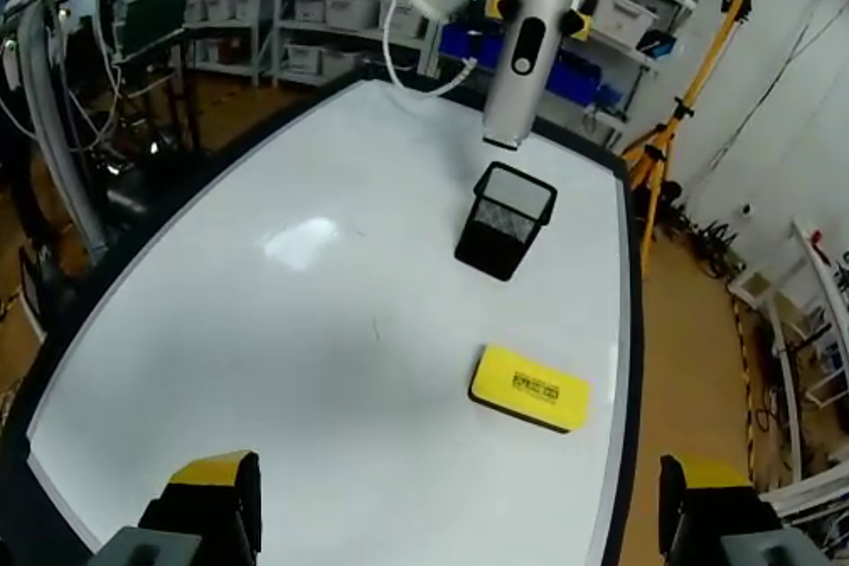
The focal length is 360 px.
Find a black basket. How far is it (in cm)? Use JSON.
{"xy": [502, 209], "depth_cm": 32.8}
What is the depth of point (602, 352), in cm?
38.2
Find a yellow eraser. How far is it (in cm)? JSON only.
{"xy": [512, 383], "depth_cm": 30.4}
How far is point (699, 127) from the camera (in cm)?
175.3
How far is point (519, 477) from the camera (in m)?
0.28
